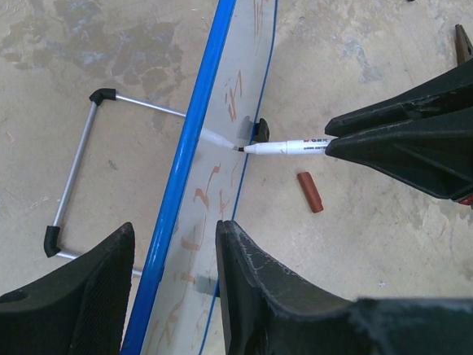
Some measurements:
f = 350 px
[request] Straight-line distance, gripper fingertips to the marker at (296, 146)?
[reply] 0.11 m
